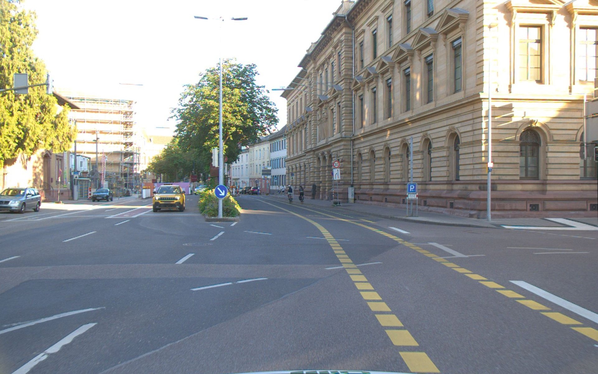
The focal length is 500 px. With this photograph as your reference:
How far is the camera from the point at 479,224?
2226 centimetres

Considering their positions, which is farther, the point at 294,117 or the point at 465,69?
the point at 294,117

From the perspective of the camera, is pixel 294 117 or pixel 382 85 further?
pixel 294 117

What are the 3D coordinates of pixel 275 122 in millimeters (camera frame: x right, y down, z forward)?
(-2002, -4163, 35739)

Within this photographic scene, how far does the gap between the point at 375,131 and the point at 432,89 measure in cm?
975

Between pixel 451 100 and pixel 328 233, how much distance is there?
47.4 ft

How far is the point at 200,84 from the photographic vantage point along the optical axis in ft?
114

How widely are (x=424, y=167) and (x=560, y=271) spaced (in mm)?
22264

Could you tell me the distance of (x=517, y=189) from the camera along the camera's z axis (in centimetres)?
2460

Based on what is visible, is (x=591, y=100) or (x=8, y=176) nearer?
(x=591, y=100)

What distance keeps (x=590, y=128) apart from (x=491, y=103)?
14.5 feet

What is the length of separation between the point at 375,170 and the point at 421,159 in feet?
28.3

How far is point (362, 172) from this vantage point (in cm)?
4333

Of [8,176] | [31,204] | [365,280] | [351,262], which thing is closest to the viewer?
[365,280]

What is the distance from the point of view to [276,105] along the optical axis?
34254 mm

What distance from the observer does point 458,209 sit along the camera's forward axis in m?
26.6

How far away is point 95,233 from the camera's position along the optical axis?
55.0 ft

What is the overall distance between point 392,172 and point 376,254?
82.8 ft

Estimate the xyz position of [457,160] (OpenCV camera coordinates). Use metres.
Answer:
(8.56, -1.26, 28.03)

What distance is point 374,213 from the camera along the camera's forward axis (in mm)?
30556

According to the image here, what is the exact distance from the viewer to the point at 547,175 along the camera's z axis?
2487cm

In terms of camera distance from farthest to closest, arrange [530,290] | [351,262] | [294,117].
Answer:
[294,117] > [351,262] > [530,290]

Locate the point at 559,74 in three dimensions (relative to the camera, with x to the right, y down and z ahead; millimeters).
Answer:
(12730, -5205, 25002)
